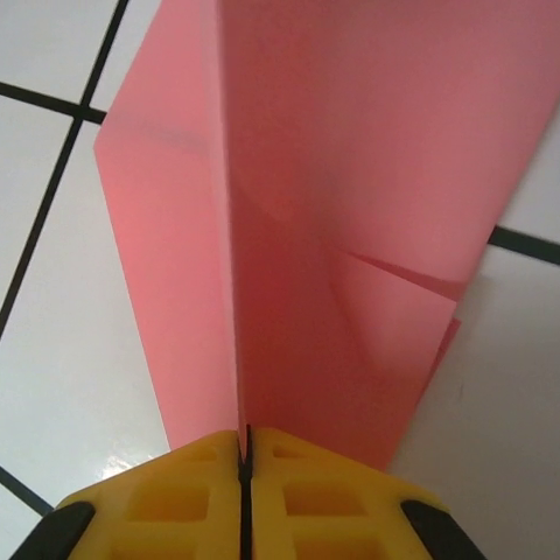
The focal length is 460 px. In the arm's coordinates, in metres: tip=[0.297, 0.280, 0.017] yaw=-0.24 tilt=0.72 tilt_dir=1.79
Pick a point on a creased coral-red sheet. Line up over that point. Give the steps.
Creased coral-red sheet: pixel (313, 162)
Going straight down, the gripper lands at: (257, 449)
Gap right in the image ≈ 0.016 m
Gap up in the image ≈ 0.061 m
Image right, in the arm's axes = (cos(yaw), sin(yaw)) = (cos(-0.24), sin(-0.24)) = (0.971, -0.238)
Image up, in the arm's axes = (-sin(yaw), cos(yaw)) = (0.238, 0.971)
Move = gap right × image right + gap up × image up = 0.016 × (0.971, -0.238) + 0.061 × (0.238, 0.971) = (0.030, 0.055) m
Goal = tip + move = (0.297, 0.280) + (0.030, 0.055) = (0.327, 0.335) m
Length of the move = √(0.030² + 0.055²) = 0.063 m
Lined up to begin with (within 0.02 m)? 0.063 ≥ 0.02, so no
